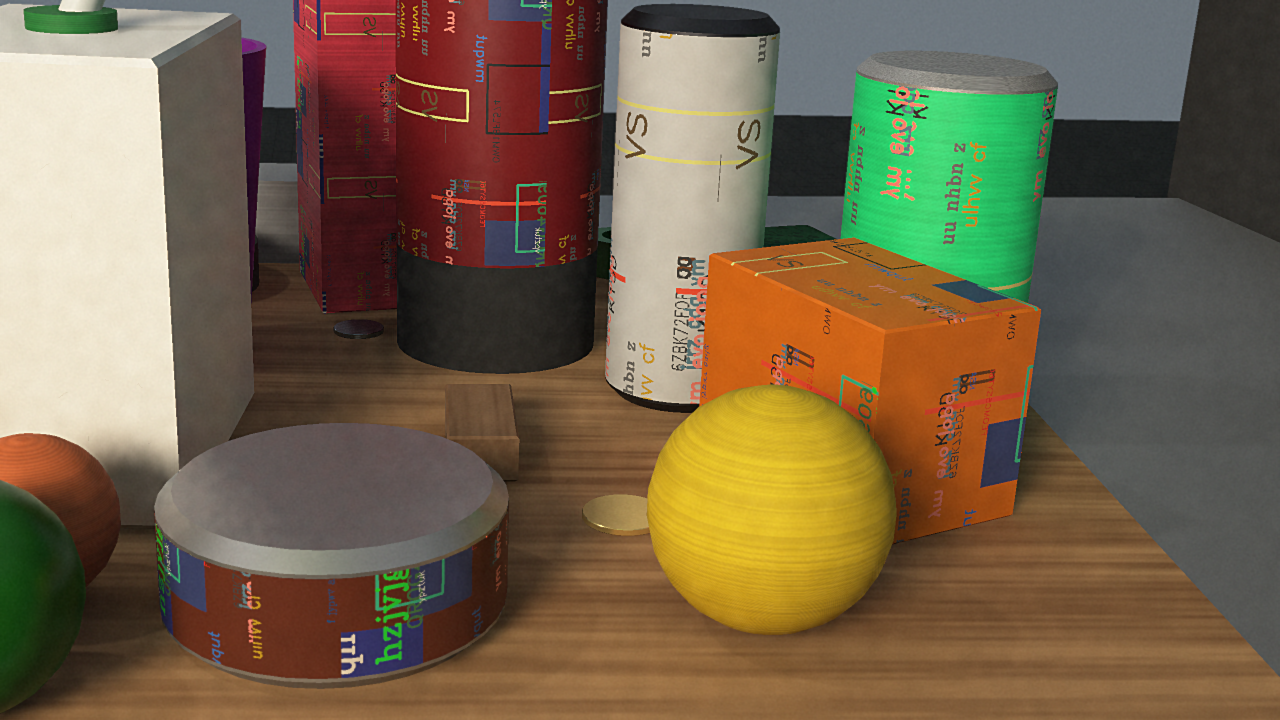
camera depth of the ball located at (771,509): 34.8 centimetres
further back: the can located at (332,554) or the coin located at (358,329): the coin
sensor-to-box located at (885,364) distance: 41.0 centimetres
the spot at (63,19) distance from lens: 41.2 centimetres
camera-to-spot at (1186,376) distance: 59.2 centimetres
